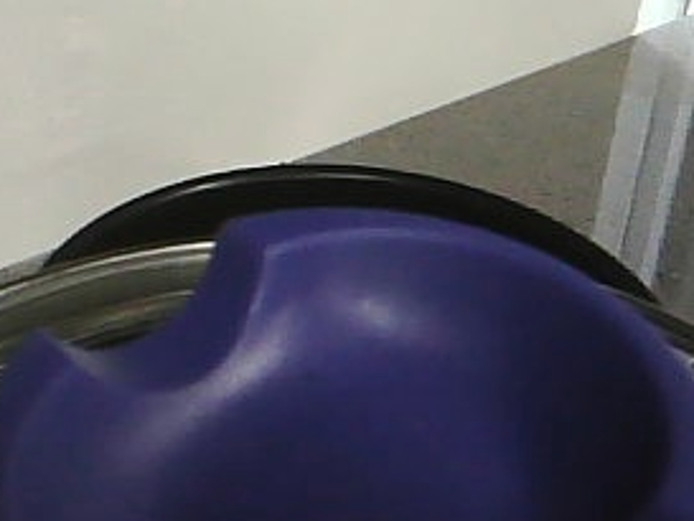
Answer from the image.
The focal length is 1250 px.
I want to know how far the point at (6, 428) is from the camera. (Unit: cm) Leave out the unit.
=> 9.8
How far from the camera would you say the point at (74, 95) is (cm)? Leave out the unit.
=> 54.9
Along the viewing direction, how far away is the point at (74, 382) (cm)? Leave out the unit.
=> 10.5
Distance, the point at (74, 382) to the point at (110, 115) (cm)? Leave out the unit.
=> 47.9
